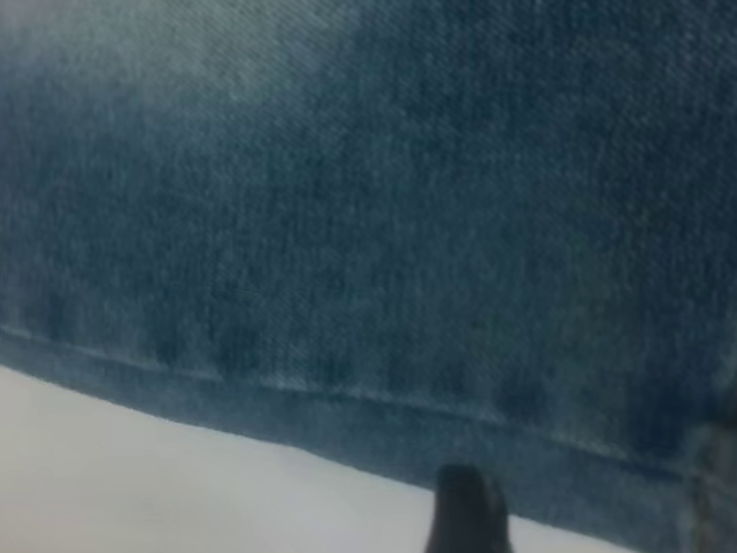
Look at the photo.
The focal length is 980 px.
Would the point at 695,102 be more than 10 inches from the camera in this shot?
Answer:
No
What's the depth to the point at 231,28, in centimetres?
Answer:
16.3 centimetres
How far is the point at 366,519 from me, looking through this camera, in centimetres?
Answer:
18.5 centimetres
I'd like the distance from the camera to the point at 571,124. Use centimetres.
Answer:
13.7 centimetres
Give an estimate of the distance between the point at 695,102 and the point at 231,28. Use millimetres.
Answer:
76 millimetres
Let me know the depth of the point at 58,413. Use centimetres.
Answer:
23.0 centimetres
